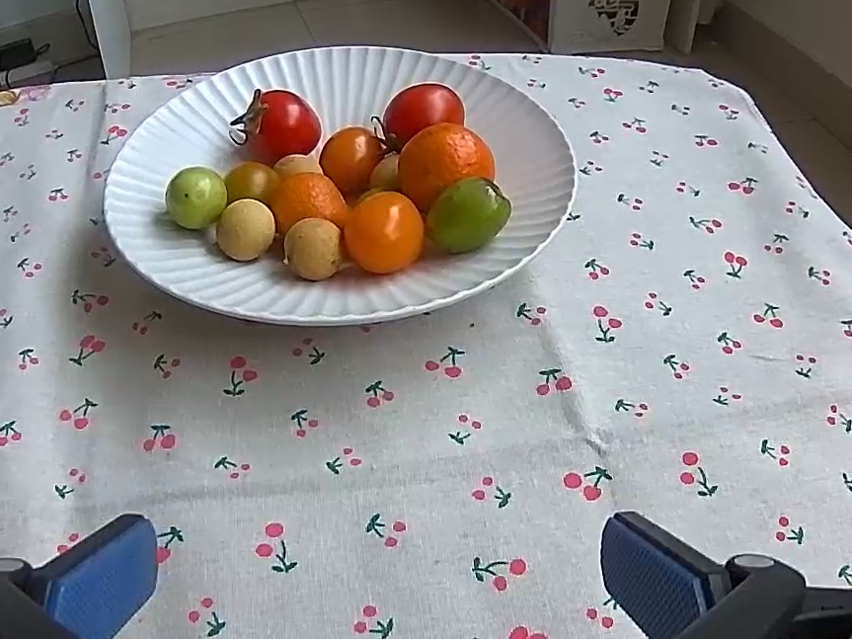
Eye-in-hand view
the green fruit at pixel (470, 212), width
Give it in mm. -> about 34 millimeters
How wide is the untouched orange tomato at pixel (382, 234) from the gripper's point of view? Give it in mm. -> about 32 millimeters
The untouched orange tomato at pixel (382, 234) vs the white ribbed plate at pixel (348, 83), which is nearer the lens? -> the untouched orange tomato
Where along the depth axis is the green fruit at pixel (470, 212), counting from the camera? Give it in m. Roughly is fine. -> about 0.28 meters
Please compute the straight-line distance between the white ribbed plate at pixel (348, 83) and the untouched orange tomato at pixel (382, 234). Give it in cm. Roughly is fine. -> about 14 centimeters
